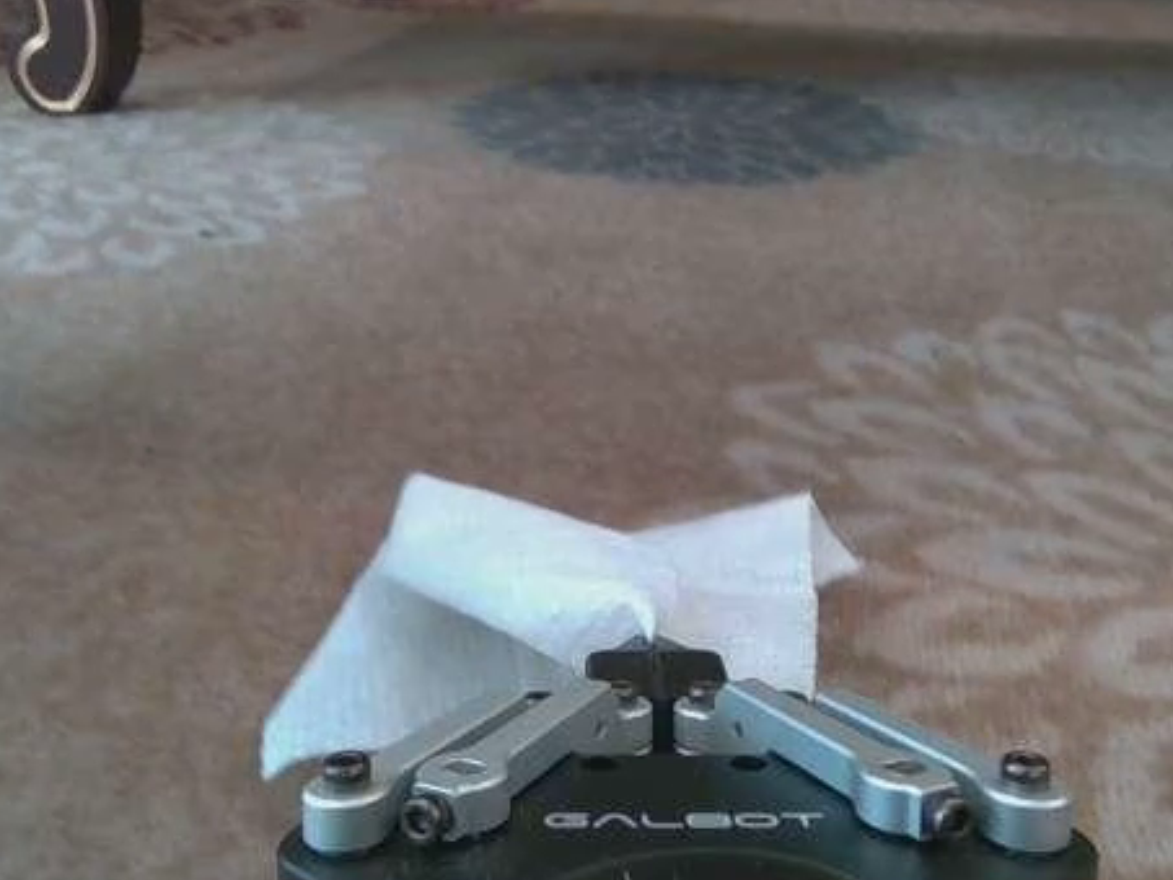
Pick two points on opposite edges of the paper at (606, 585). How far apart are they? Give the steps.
Actual span ≈ 16.0 cm
Endpoints: (332, 628), (846, 548)
Span in the image = √((846 − 332)² + (628 − 548)²) = 520 px
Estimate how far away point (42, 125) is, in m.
0.772
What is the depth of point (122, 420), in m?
0.392
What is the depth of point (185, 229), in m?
0.577
